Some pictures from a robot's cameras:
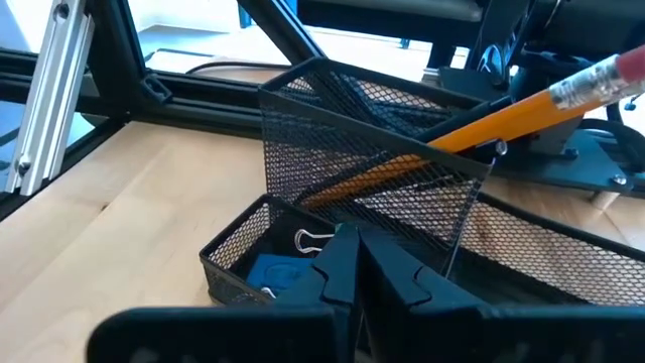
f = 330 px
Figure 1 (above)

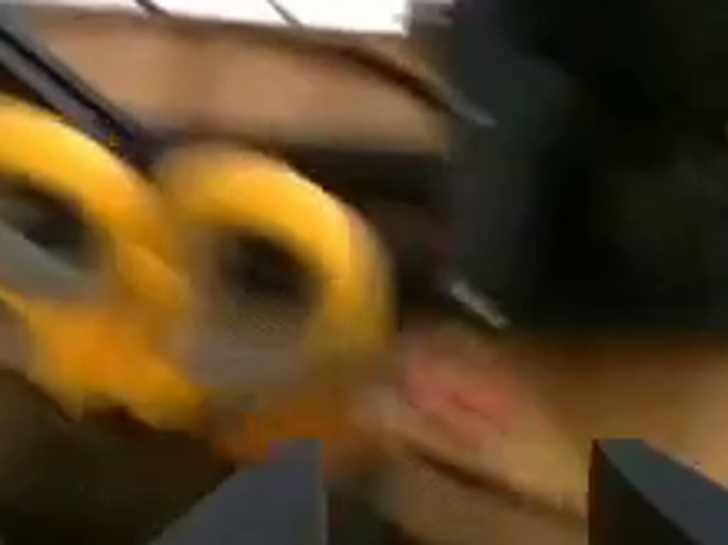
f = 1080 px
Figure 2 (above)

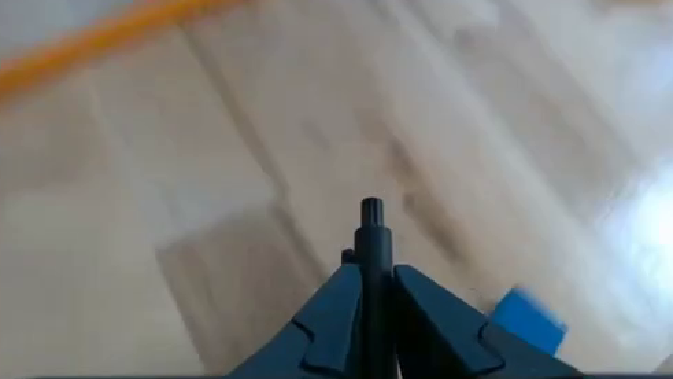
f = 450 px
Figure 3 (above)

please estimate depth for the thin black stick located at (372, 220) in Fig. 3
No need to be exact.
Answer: 5 inches
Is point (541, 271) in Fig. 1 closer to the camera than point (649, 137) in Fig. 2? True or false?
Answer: true
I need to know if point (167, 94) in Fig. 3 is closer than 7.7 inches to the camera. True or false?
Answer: true
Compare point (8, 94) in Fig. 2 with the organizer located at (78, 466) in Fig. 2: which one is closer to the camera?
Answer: the organizer located at (78, 466) in Fig. 2
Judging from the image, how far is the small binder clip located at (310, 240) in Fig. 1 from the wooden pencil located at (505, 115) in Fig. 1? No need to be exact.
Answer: 4 inches
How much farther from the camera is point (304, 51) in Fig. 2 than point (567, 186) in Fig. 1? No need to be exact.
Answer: 9 inches
